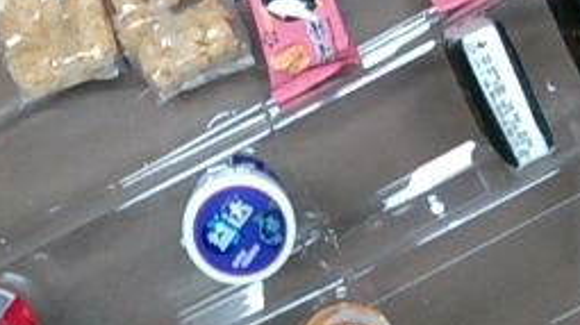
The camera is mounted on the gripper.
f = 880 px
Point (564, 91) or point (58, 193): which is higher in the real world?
point (564, 91)
